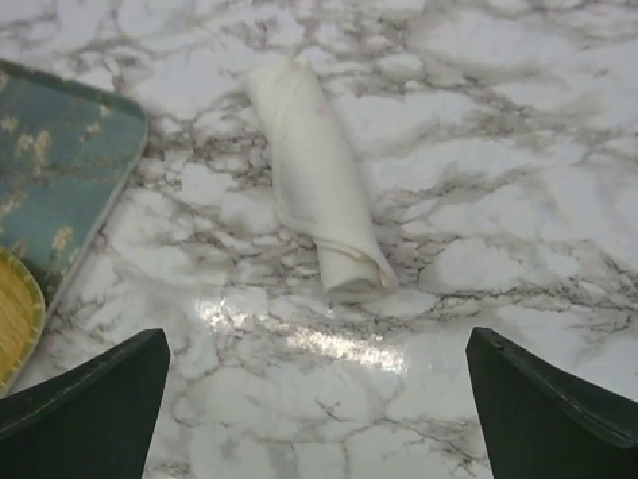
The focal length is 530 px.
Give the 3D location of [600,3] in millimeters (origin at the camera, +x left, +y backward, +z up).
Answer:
(-251, -472, 210)

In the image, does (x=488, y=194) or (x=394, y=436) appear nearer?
(x=394, y=436)

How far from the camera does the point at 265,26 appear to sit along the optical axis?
1.867 feet

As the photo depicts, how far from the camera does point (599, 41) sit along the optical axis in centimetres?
45.9

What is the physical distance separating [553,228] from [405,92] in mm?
184

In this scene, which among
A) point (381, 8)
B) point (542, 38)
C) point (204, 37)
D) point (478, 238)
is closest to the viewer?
point (478, 238)

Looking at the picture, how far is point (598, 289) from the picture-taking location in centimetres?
38.5

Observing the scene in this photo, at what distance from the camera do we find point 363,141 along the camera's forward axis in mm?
486

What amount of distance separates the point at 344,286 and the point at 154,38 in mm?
383

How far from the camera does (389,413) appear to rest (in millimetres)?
394

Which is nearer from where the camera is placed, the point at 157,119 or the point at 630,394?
the point at 630,394

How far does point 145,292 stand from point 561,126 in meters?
0.39

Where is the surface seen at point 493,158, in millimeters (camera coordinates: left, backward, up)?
(-147, -446, 68)

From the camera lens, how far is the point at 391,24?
525 mm

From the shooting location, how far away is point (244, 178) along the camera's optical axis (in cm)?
50.7

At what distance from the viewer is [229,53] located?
569 millimetres

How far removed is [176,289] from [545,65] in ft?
1.26

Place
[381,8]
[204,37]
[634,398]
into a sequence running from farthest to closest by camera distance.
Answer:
[204,37] → [381,8] → [634,398]

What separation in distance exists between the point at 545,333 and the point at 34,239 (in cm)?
48.8

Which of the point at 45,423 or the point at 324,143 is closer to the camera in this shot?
the point at 45,423

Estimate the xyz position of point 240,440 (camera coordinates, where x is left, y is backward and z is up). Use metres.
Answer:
(0.063, -0.418, -0.162)

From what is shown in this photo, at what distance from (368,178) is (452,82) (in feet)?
0.39

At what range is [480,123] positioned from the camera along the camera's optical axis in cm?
46.1
